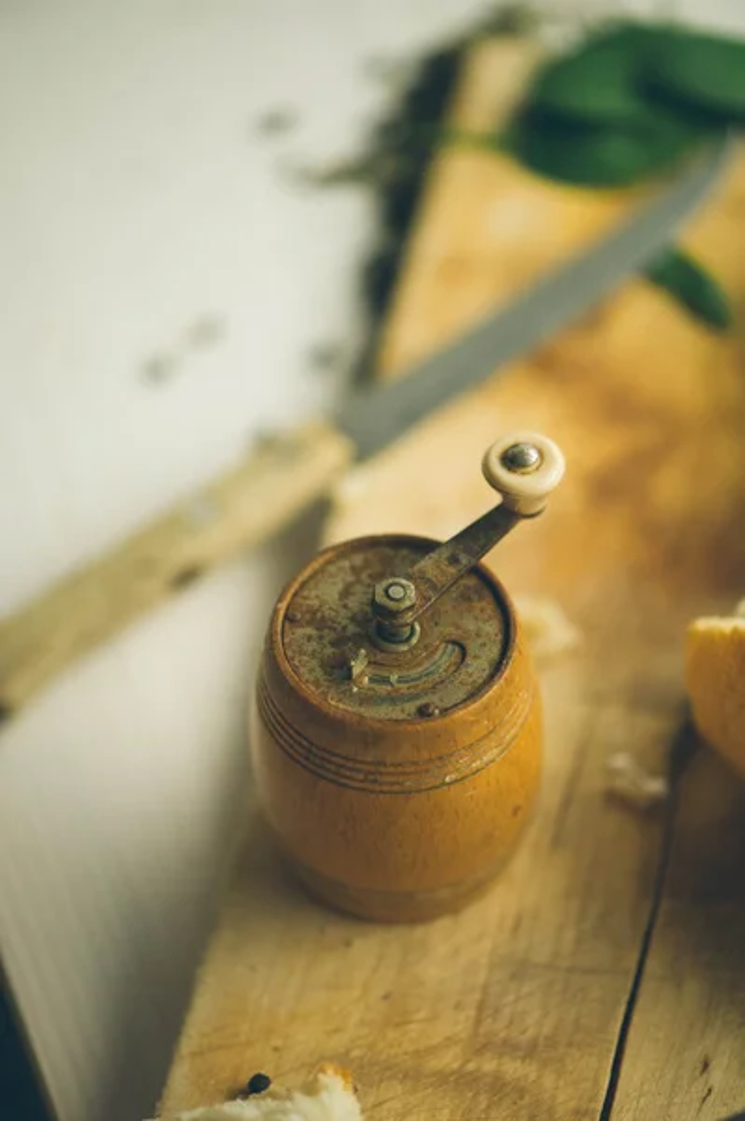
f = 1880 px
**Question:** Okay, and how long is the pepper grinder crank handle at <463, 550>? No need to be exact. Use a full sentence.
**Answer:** The longest measurement of the pepper grinder crank handle at <463, 550> is around 2 in.

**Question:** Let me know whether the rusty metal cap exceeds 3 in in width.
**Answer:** no

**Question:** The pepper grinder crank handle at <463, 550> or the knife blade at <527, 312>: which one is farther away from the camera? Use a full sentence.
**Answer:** Of the pepper grinder crank handle at <463, 550> and the knife blade at <527, 312>, the camera is farther from the knife blade.

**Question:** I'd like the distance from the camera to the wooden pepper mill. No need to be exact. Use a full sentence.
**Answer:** The image puts the wooden pepper mill at a depth of 15 in.

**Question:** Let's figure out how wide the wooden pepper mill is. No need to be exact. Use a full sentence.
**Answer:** The true width of the wooden pepper mill is 2 in.

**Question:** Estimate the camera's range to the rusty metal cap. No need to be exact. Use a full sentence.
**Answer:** The image puts the rusty metal cap at a depth of 15 in.

